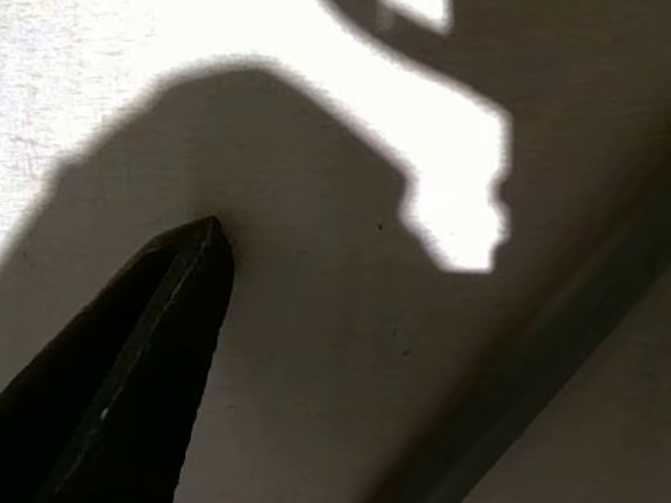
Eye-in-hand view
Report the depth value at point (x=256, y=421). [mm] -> Approximately 138 millimeters.
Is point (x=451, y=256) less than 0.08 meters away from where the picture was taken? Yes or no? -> no
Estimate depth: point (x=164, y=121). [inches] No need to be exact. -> It's roughly 5 inches from the lens.
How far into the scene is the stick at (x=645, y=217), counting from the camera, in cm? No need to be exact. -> The stick at (x=645, y=217) sits about 11 centimeters away.
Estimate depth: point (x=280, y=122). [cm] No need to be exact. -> Its depth is about 12 centimeters.
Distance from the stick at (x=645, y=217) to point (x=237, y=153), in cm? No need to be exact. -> 5 centimeters
